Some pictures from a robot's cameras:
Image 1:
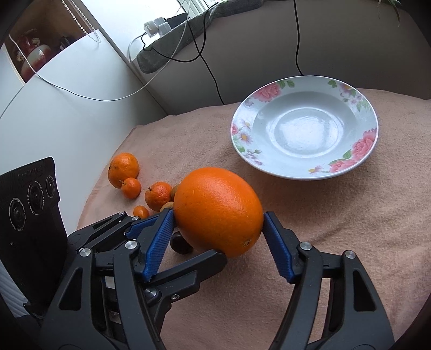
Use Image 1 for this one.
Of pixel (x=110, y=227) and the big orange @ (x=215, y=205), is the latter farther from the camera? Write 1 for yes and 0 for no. 0
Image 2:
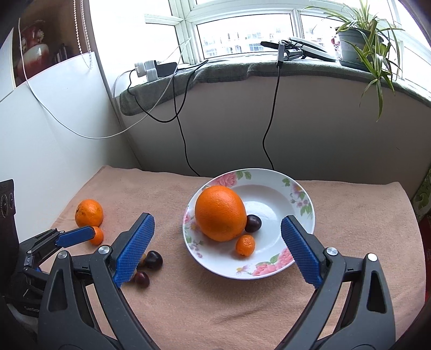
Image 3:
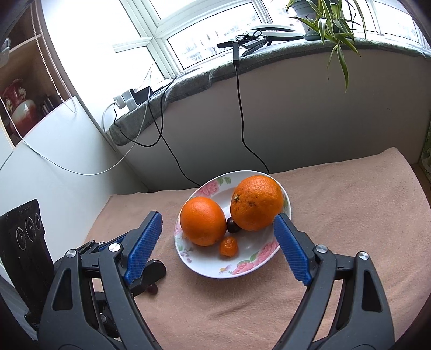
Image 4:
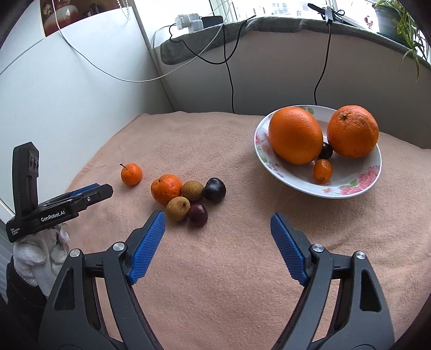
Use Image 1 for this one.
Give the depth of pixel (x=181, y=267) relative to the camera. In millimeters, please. Approximately 77 mm.
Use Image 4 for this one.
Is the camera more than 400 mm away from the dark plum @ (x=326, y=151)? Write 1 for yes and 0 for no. 0
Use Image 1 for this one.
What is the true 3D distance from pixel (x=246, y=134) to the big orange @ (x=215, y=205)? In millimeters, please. Approximately 118 mm.
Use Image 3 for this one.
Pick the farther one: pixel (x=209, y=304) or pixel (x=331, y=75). Pixel (x=331, y=75).
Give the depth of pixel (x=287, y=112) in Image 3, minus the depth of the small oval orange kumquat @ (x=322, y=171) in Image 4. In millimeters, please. 179 mm.
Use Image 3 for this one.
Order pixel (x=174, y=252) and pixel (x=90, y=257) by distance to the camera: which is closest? Pixel (x=90, y=257).
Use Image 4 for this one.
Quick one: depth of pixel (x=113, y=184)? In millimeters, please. Approximately 263 mm.
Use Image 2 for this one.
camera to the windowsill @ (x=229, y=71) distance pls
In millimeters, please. Approximately 314 mm.
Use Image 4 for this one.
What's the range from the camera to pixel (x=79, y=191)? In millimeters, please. Approximately 196 mm.
